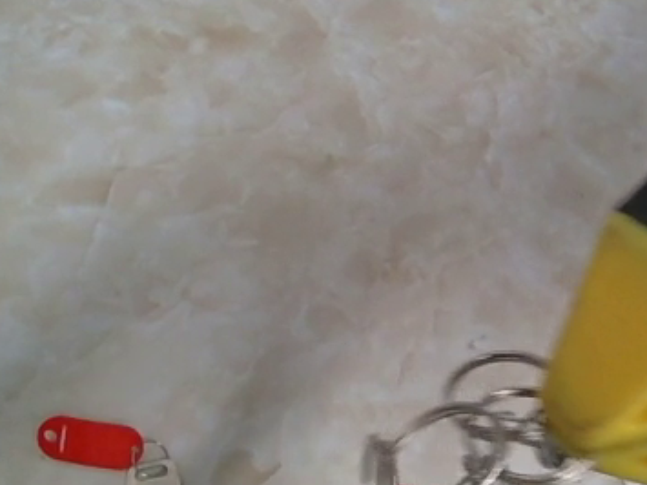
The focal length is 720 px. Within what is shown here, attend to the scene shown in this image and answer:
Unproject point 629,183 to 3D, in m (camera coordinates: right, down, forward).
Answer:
(0.224, -0.044, 0.510)

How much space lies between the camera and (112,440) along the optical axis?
1.126 ft

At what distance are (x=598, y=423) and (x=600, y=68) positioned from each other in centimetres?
53.1

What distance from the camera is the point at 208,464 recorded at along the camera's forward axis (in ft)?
1.159

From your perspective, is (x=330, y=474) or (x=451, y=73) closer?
(x=330, y=474)

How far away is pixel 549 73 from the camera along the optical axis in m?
0.566

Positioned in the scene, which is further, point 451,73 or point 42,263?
point 451,73

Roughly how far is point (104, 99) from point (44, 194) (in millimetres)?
83

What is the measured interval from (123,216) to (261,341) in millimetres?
113

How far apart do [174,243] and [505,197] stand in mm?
220

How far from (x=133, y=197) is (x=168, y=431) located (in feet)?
0.482

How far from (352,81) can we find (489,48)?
126 mm

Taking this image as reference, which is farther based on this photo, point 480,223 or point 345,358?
point 480,223

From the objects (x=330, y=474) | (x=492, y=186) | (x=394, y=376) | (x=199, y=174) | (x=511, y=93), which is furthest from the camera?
(x=511, y=93)

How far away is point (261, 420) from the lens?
370 mm

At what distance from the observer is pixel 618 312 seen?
11.8cm

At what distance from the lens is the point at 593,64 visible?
0.583m

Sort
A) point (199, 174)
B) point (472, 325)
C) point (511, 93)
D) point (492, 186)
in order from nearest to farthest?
1. point (472, 325)
2. point (199, 174)
3. point (492, 186)
4. point (511, 93)

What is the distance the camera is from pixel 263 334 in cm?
39.8

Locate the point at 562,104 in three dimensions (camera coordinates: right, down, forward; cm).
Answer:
(18.5, -10.7, 54.8)

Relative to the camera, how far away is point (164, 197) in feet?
1.447

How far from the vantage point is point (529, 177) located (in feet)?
1.633

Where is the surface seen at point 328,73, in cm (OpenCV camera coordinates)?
(0.5, -12.0, 52.5)
